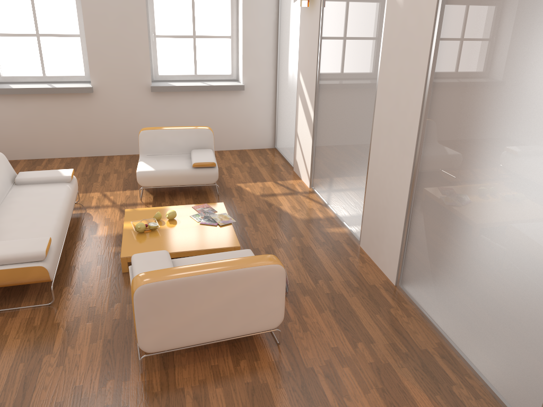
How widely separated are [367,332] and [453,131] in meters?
1.47

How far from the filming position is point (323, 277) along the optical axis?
12.9 ft

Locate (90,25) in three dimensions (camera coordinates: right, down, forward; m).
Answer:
(-2.37, -2.34, 6.18)

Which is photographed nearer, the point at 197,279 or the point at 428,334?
the point at 197,279

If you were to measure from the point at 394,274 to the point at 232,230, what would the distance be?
4.92ft

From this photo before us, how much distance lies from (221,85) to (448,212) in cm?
455

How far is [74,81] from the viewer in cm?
671

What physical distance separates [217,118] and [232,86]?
1.80 feet

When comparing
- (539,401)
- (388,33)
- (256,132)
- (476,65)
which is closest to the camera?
(539,401)

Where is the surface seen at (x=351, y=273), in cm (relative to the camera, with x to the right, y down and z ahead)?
(68, 59, 401)

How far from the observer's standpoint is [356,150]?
4435mm

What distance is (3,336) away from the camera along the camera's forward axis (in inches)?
124

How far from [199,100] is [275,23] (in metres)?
1.56

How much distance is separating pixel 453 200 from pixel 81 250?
3173 mm

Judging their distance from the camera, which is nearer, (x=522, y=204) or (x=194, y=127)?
(x=522, y=204)

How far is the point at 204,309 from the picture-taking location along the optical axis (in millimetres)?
2784

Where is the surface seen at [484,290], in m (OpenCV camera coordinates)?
(1.27, 0.52, 2.79)

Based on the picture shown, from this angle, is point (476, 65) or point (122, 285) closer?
point (476, 65)

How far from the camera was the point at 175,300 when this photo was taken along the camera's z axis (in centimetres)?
270

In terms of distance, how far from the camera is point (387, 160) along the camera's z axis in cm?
381

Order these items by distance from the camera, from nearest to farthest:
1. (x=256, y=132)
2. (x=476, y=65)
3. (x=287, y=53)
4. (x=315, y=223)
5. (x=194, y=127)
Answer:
(x=476, y=65) → (x=315, y=223) → (x=194, y=127) → (x=287, y=53) → (x=256, y=132)

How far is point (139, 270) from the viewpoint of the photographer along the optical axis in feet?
10.4

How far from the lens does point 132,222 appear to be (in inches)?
172
